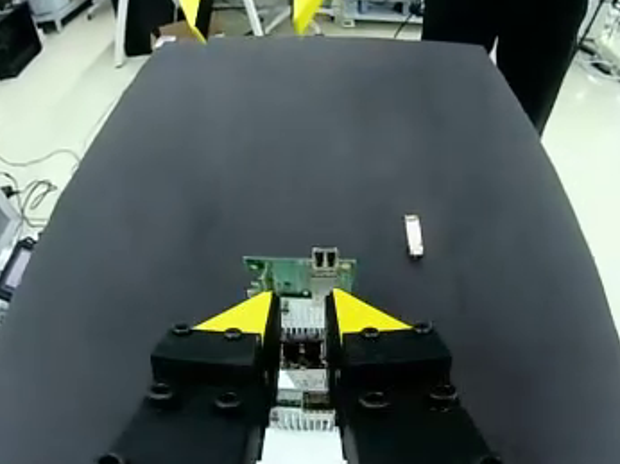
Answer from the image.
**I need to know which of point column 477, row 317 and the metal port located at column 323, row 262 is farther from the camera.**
Point column 477, row 317

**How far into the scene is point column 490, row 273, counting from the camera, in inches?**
14.2 inches

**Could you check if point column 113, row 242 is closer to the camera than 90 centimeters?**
Yep

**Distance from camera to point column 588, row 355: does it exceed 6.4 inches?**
Yep

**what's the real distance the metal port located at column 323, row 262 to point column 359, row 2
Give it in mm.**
2563 millimeters

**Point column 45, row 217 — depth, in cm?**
139.5 centimeters

